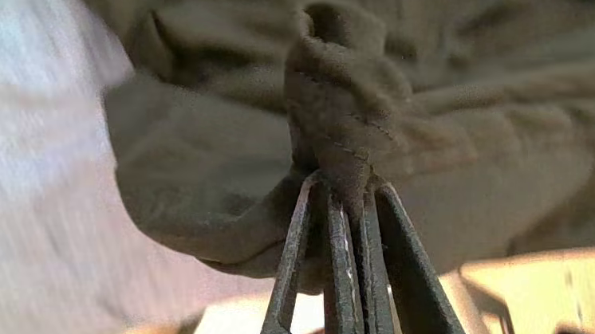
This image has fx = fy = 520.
* **greater camera distance (point x=532, y=112, point x=543, y=281):** Point x=543, y=281
* **greater camera distance (point x=230, y=202, point x=45, y=253):** Point x=45, y=253
* **greater camera distance (point x=107, y=43, point x=591, y=313):** Point x=591, y=313
* **point x=33, y=230 depth:** 247 mm
* **estimated 3D distance, point x=45, y=253 to point x=591, y=313:** 1139 mm
